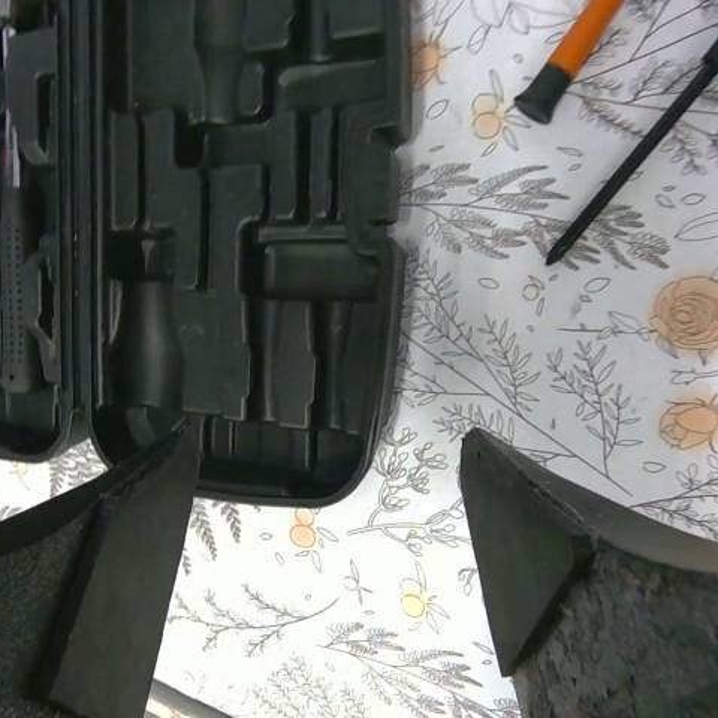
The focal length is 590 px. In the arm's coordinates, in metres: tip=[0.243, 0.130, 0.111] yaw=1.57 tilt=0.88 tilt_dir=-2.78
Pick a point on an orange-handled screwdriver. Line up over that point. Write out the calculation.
Orange-handled screwdriver: at (572, 54)
Where the gripper would land: (426, 394)
Gap right in the image ≈ 0.054 m
Gap up in the image ≈ 0.124 m
Image right, in the arm's axes = (cos(yaw), sin(yaw)) = (cos(1.57), sin(1.57)) = (0.001, 1.000)
Image up, in the arm's axes = (-sin(yaw), cos(yaw)) = (-1.000, 0.001)
Move = gap right * image right + gap up * image up = 0.054 * (0.001, 1.000) + 0.124 * (-1.000, 0.001) = (-0.124, 0.054) m
New position = tip + move = (0.243, 0.130) + (-0.124, 0.054) = (0.119, 0.184) m
Distance to move = sqrt((-0.124)^2 + 0.054^2) = 0.135 m
Lined up before the move (within 0.02 m)? 0.135 >= 0.02, so no
